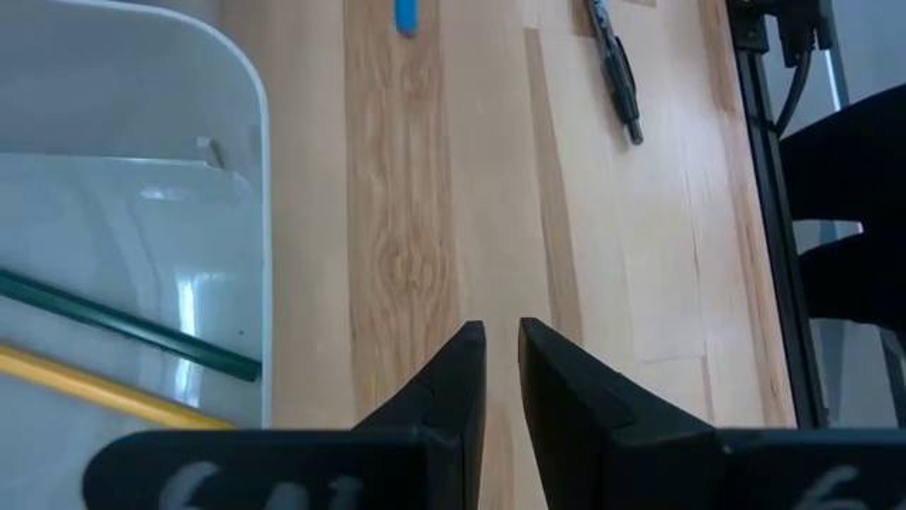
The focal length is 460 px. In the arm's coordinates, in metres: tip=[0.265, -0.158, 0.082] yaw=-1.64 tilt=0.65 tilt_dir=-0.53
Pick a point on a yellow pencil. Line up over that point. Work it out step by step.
Yellow pencil: pixel (23, 366)
Going straight down, the gripper lands at: (414, 351)
Gap right in the image ≈ -0.129 m
Gap up in the image ≈ -0.007 m
Image right, in the arm's axes = (cos(yaw), sin(yaw)) = (cos(-1.64), sin(-1.64)) = (-0.069, -0.998)
Image up, in the arm's axes = (-sin(yaw), cos(yaw)) = (0.998, -0.069)
Move = gap right × image right + gap up × image up = -0.129 × (-0.069, -0.998) + (-0.007) × (0.998, -0.069) = (0.002, 0.129) m
Goal = tip + move = (0.265, -0.158) + (0.002, 0.129) = (0.267, -0.029) m
Distance to move = √(0.002² + 0.129²) = 0.129 m
Lined up before the move (within 0.02 m)? 0.129 ≥ 0.02, so no
